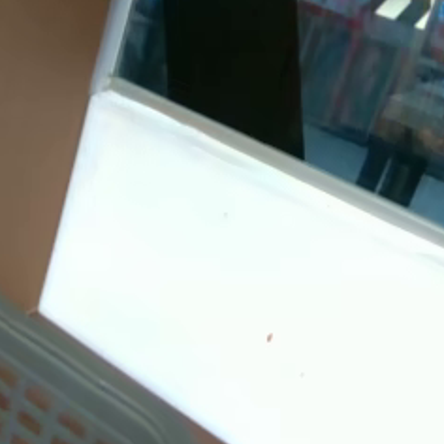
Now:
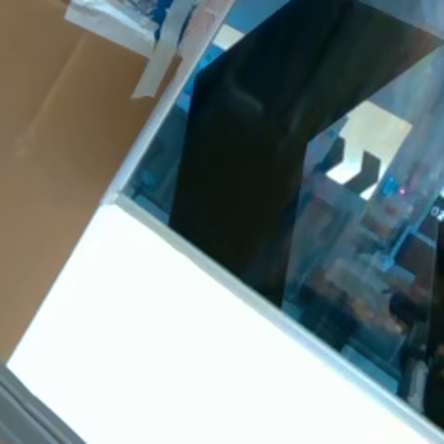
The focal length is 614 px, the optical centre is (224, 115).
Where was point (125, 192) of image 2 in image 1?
[118, 75]
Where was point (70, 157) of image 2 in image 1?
[32, 49]
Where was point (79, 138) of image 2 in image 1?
[35, 26]
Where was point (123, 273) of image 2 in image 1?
[133, 159]
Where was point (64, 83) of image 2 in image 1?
out of view
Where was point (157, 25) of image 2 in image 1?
out of view
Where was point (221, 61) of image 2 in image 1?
out of view
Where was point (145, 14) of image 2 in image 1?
out of view
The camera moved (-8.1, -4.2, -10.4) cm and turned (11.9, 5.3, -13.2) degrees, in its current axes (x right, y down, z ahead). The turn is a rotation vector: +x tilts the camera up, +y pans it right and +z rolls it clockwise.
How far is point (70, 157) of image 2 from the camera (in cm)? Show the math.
Match in image 1: (32, 49)
Lens distortion: small
Without the rotation = (32, 49) rotated by (-11.9, -5.3, 13.2) degrees = (-24, 126)
Shift in x = -24 - 70 = -94 px
Pixels from centre = -24 - 224 = -248 px
Depth = (focal length · move right - pixels from centre · move ahead) / shift = (614 · (-8.1) - (-248) · (-10.4)) / (-94) = (-4973.4 - 2579.2) / (-94) = -7552.6 / (-94) = 80.3 cm
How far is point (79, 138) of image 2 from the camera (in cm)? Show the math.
Match in image 1: (35, 26)
Lens distortion: small
Without the rotation = (35, 26) rotated by (-11.9, -5.3, 13.2) degrees = (-14, 104)
Shift in x = -14 - 79 = -93 px
Pixels from centre = -14 - 224 = -238 px
Depth = (focal length · move right - pixels from centre · move ahead) / shift = (614 · (-8.1) - (-238) · (-10.4)) / (-93) = (-4973.4 - 2475.2) / (-93) = -7448.6 / (-93) = 80.1 cm
